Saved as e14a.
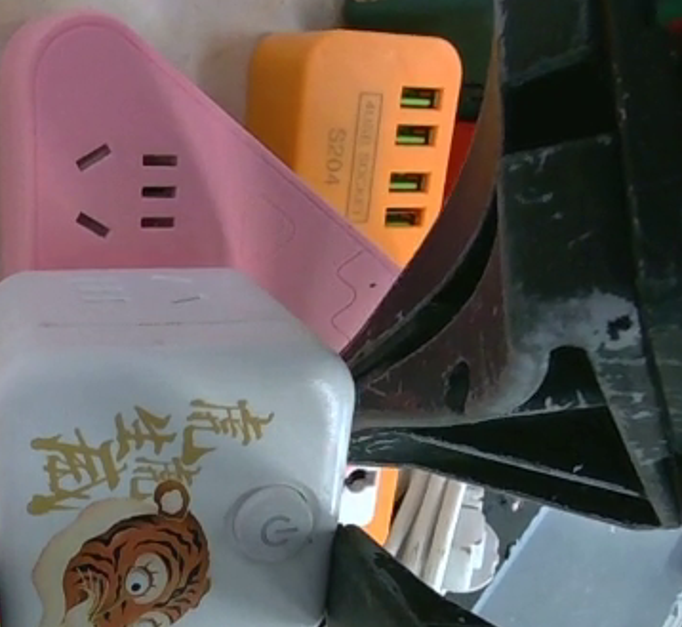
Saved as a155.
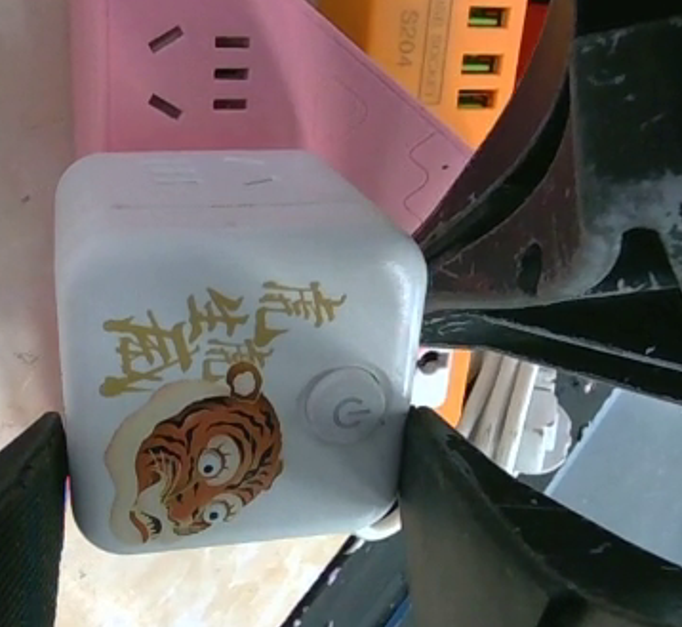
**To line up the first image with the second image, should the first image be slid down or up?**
up

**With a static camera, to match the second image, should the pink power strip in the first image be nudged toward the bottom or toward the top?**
toward the top

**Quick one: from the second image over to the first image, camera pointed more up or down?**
up

